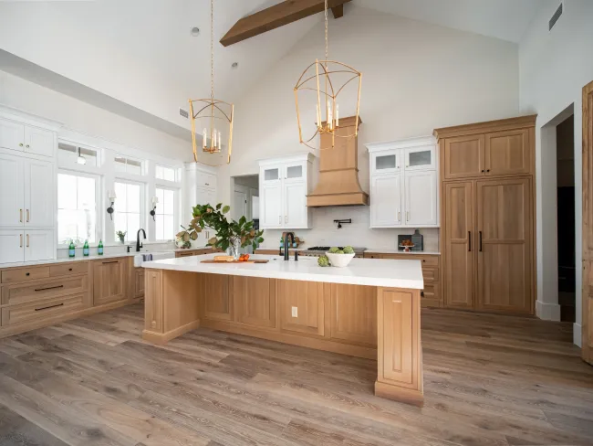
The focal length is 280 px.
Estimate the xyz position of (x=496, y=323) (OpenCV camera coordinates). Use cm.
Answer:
(251, 125, 355)

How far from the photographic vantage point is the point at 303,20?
5676 millimetres

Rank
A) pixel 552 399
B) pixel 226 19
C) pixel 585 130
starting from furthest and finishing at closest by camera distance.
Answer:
pixel 226 19 → pixel 585 130 → pixel 552 399

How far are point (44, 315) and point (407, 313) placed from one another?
4220 mm

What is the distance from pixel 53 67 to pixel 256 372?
431 cm

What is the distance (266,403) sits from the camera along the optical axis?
191cm

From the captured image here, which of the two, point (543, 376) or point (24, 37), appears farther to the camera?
point (24, 37)

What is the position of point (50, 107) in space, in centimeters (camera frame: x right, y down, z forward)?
(-344, -162, 397)

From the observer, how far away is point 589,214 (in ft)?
8.13

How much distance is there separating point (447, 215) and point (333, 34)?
14.0 feet

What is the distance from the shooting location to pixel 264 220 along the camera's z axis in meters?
5.81

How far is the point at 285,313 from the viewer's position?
2.91m

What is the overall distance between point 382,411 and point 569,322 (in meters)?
3.33

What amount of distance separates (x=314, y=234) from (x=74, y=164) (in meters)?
4.16

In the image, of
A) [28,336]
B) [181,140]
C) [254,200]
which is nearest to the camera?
[28,336]

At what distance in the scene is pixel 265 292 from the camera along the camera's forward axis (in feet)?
9.82

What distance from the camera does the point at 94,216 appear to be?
4586mm

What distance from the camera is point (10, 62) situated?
3336 millimetres

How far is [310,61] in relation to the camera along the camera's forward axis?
19.8 ft

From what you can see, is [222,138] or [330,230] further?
[222,138]

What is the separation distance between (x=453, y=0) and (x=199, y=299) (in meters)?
5.53

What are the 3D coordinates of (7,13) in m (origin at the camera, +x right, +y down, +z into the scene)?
(-3.17, -2.30, 3.12)

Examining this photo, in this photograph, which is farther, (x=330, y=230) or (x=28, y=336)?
(x=330, y=230)
